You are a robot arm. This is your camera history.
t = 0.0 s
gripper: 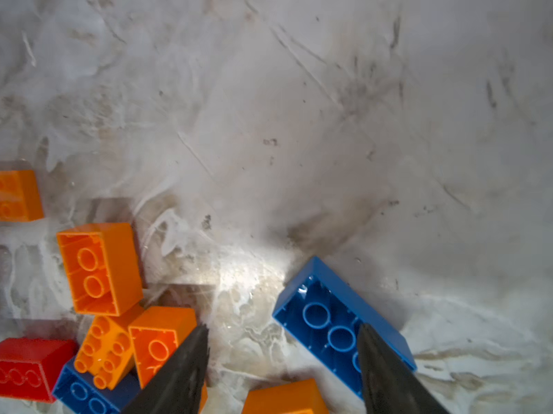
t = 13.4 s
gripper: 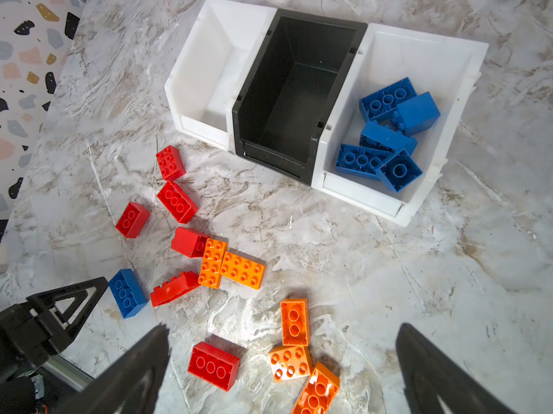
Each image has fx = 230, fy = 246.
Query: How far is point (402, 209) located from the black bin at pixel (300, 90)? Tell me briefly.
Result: Roughly 22.4 centimetres in a straight line.
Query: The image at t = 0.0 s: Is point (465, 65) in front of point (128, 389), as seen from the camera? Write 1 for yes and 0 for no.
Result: 1
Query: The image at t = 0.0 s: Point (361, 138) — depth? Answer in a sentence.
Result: That's 11.2 centimetres.
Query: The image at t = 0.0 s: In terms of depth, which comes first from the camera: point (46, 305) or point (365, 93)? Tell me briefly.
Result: Going with point (365, 93).
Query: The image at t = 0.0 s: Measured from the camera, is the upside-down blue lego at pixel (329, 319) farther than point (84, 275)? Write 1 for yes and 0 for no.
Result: 0
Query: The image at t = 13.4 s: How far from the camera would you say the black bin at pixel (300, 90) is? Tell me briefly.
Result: Estimated at 35.4 centimetres.
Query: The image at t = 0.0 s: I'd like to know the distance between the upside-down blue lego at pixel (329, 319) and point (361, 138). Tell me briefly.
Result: approx 8.4 centimetres
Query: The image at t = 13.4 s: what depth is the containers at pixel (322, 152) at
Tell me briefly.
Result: Approximately 25.9 centimetres.
